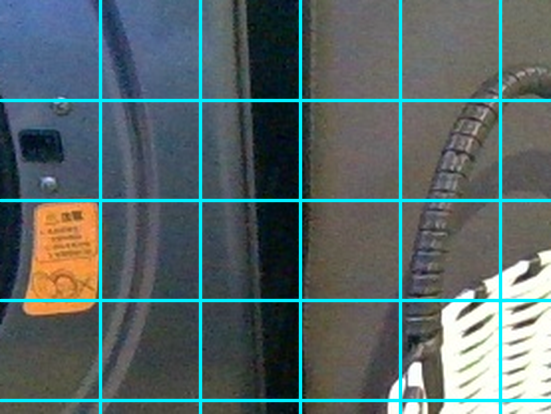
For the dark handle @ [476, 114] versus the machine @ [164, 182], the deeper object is the machine.
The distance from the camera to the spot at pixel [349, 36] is 0.329 metres.
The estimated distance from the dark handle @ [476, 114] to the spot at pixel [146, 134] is 0.140 metres.
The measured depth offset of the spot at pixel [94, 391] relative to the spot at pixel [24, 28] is 0.080 metres.
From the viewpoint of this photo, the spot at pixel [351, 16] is 0.325 metres away.
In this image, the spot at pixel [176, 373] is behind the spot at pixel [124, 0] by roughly 0.079 metres.
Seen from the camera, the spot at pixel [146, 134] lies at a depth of 0.332 metres.
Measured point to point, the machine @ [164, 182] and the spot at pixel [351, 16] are 0.103 metres apart.
